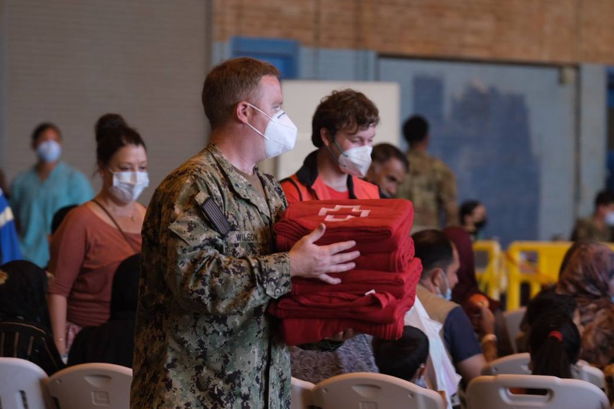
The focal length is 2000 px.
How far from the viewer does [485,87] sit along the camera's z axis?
20824mm

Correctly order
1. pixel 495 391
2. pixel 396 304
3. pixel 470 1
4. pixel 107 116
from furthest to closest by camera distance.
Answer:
pixel 470 1 → pixel 107 116 → pixel 495 391 → pixel 396 304

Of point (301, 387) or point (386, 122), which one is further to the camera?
point (386, 122)

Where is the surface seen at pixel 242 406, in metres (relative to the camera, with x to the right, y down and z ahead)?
(-0.14, 0.43, 4.24)

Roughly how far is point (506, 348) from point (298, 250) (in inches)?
217

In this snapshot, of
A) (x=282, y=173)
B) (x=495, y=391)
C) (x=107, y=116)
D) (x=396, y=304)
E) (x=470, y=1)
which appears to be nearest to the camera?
(x=396, y=304)

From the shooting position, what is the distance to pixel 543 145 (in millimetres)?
21342

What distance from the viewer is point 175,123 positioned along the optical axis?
18428 millimetres

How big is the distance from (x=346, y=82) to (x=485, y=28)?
2.85 metres

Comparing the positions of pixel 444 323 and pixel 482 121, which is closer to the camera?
pixel 444 323

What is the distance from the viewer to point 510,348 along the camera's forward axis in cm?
962

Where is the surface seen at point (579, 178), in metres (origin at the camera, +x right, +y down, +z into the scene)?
(2.94, -0.28, 21.54)

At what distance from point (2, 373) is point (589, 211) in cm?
1564

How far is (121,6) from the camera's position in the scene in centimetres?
1812

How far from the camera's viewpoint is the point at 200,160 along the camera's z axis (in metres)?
4.36

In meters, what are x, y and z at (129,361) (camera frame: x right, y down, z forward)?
(-0.61, 0.54, 6.88)

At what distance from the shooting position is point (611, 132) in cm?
2263

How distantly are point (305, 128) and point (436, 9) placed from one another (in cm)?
387

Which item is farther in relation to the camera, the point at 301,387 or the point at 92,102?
the point at 92,102

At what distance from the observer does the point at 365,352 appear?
6.44 meters

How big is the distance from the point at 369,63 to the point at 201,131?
79.0 inches

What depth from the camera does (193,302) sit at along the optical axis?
159 inches

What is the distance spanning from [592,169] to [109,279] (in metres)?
14.3
